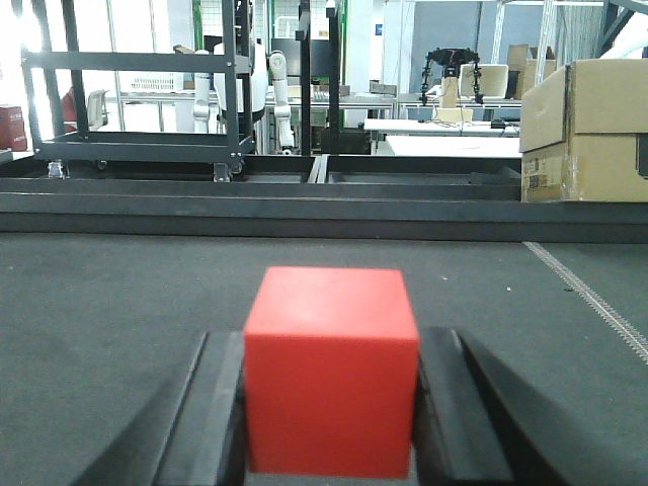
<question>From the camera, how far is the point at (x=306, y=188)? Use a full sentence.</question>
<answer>The point at (x=306, y=188) is at a depth of 1215 mm.</answer>
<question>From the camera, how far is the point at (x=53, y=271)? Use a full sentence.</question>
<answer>The point at (x=53, y=271) is at a depth of 807 mm.</answer>
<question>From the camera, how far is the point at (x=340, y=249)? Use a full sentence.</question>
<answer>The point at (x=340, y=249) is at a depth of 908 mm.</answer>
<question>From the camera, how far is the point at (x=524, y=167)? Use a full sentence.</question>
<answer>The point at (x=524, y=167) is at a depth of 1118 mm.</answer>
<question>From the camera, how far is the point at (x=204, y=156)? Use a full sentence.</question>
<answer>The point at (x=204, y=156) is at a depth of 1641 mm.</answer>
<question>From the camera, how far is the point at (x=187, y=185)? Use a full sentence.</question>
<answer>The point at (x=187, y=185) is at a depth of 1202 mm.</answer>
